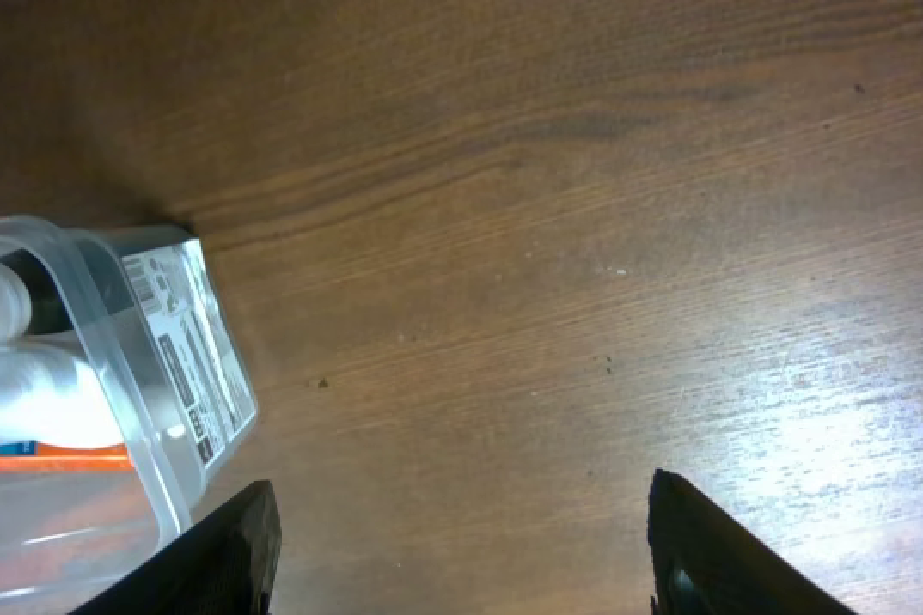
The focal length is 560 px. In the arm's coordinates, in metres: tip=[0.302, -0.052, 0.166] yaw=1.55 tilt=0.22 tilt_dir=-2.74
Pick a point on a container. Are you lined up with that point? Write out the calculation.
Container: at (18, 541)
Where the gripper would land: (477, 297)
Gap right in the picture ≈ -0.273 m
Gap up in the picture ≈ -0.159 m
Picture right, in the arm's axes = (cos(yaw), sin(yaw)) = (cos(1.55), sin(1.55)) = (0.021, 1.000)
Picture up, in the arm's axes = (-sin(yaw), cos(yaw)) = (-1.000, 0.021)
Move = gap right * picture right + gap up * picture up = -0.273 * (0.021, 1.000) + (-0.159) * (-1.000, 0.021) = (0.153, -0.276) m
New position = tip + move = (0.302, -0.052) + (0.153, -0.276) = (0.455, -0.328) m
Distance to move = sqrt(0.153^2 + (-0.276)^2) = 0.316 m
Lined up (within 0.02 m)? 0.316 >= 0.02, so no
